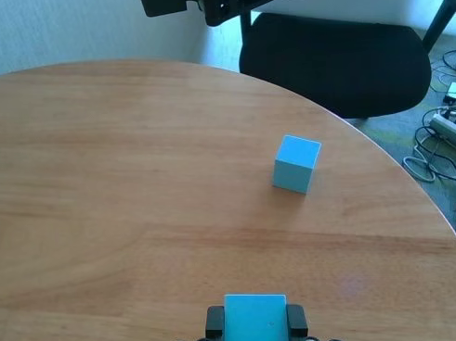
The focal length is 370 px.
Operator: Edge to edge, how wide is the light blue block at (297, 153), in cm? Format: JSON
Robot: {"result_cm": 3}
Operator: For this image, determine the depth of the light blue block at (297, 153). (in cm) Format: JSON
Robot: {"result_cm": 28}
Operator: Give an estimate of the overall length of the light blue block at (297, 153). (in cm) Format: JSON
Robot: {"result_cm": 4}
